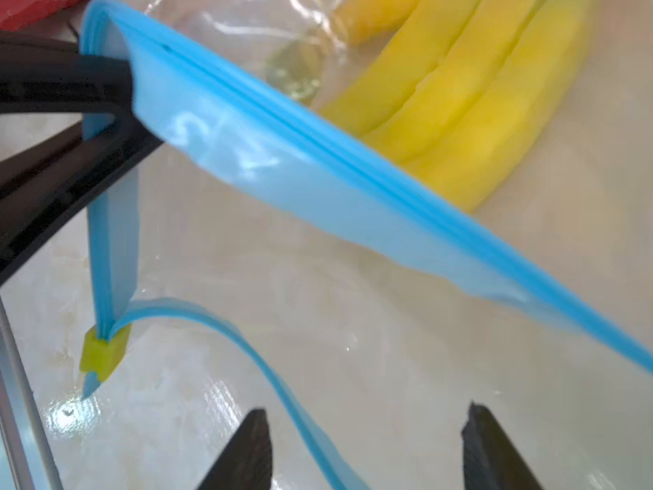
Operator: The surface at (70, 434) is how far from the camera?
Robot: approximately 0.292 meters
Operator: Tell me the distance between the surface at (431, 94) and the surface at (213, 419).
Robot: approximately 0.193 meters
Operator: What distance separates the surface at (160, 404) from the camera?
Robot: approximately 0.275 meters
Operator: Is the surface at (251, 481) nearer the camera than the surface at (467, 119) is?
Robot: yes
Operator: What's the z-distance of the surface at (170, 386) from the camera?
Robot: approximately 0.276 meters
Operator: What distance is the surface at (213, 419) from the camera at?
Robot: approximately 0.262 meters
